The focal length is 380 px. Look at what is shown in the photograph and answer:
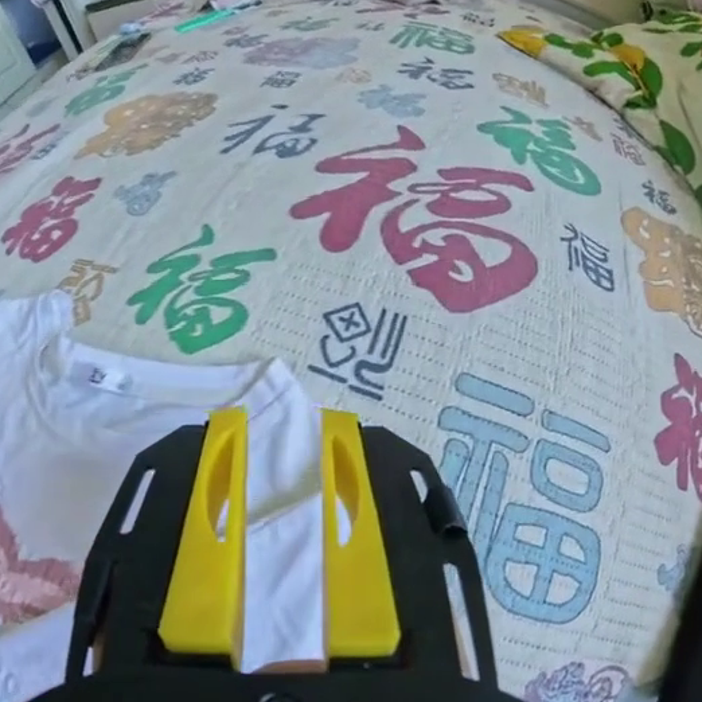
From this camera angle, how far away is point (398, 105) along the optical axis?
446 mm

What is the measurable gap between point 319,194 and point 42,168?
1.392 ft

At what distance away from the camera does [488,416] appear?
10.03 inches

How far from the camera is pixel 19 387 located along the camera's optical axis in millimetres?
246

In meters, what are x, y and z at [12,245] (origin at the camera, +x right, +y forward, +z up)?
(-0.388, 0.332, 0.148)

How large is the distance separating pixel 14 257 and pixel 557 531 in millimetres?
582

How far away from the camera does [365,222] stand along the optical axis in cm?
33.1

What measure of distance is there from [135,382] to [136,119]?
43.9cm

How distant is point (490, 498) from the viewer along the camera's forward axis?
0.753 ft

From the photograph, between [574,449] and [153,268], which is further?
[153,268]

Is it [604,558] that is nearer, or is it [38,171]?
[604,558]

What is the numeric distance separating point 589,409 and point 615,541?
0.100 m

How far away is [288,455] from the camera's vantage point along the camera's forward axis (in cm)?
23.4

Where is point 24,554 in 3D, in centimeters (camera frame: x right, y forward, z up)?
(-24.0, 18.3, -14.2)

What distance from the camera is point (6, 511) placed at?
0.196m

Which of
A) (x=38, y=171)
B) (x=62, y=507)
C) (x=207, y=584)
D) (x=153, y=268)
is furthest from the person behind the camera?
(x=38, y=171)

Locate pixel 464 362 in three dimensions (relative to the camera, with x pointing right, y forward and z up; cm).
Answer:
(8.2, 27.2, -0.6)

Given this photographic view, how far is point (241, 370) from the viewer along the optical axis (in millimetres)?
259

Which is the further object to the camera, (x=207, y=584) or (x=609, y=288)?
(x=609, y=288)

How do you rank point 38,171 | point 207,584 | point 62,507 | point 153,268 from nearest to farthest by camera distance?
point 207,584
point 62,507
point 153,268
point 38,171

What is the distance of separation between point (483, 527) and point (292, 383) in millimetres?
159

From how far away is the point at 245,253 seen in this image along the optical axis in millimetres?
310

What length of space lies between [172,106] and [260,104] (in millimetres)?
134
